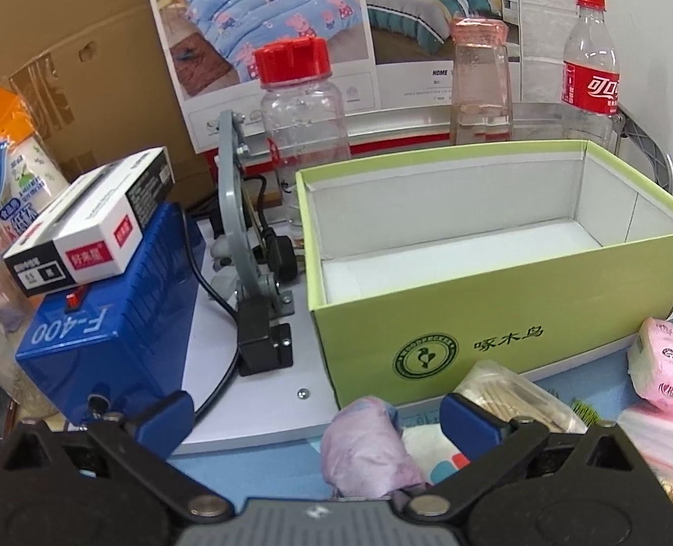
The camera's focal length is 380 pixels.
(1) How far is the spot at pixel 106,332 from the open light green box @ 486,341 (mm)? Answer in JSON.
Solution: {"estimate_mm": 207}
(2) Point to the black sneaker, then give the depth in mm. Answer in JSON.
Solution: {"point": null, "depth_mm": null}
